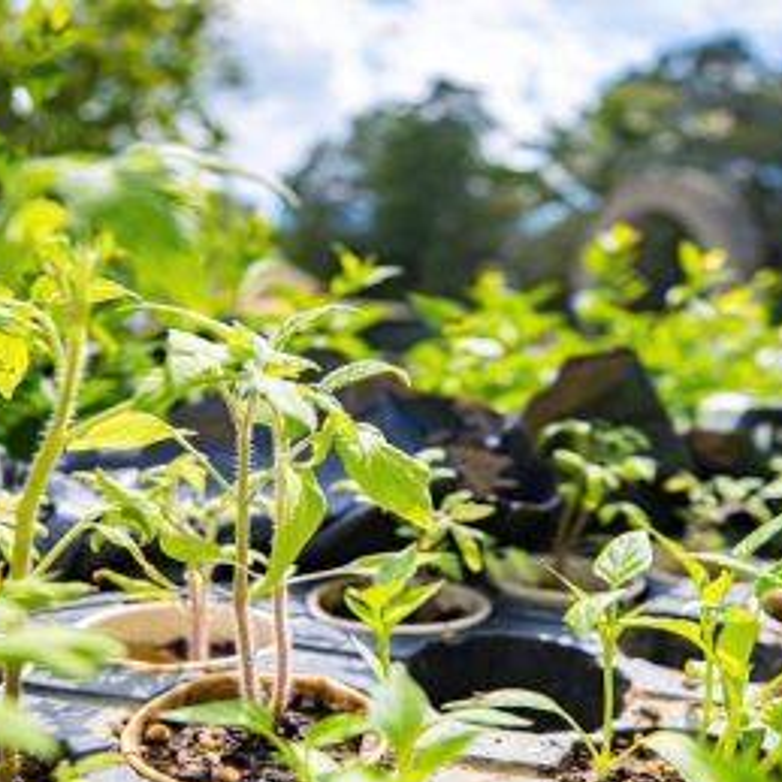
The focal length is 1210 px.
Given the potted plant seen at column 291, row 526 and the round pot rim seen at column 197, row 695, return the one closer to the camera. The potted plant
